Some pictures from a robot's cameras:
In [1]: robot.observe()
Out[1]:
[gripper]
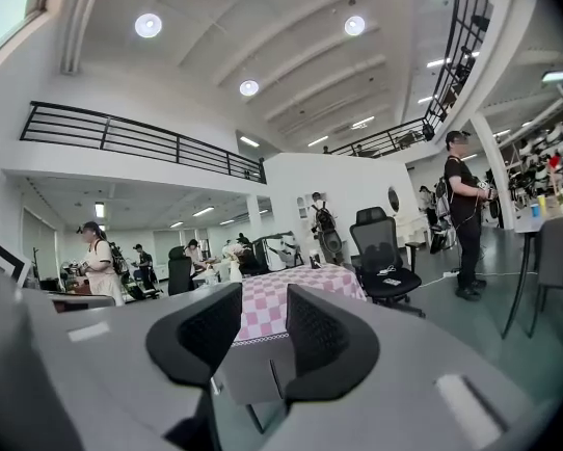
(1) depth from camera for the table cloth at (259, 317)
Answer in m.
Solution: about 0.86 m
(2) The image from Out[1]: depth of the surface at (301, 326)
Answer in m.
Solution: about 0.09 m
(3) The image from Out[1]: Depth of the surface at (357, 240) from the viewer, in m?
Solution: about 1.72 m
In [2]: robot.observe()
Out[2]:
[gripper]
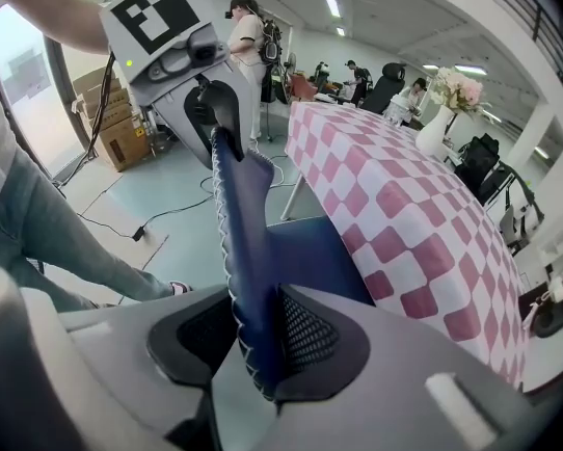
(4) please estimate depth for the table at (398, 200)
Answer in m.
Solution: about 0.28 m
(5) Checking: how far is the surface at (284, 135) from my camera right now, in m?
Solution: about 1.96 m
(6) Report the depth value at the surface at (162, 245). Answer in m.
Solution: about 0.83 m
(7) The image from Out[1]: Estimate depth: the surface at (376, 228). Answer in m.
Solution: about 1.65 m
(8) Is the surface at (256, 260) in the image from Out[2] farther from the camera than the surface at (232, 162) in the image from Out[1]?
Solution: no
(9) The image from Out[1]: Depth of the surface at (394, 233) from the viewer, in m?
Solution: about 1.57 m
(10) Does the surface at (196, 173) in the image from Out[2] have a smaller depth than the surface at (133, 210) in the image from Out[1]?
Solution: yes
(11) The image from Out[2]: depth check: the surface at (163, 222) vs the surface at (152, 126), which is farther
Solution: the surface at (152, 126)
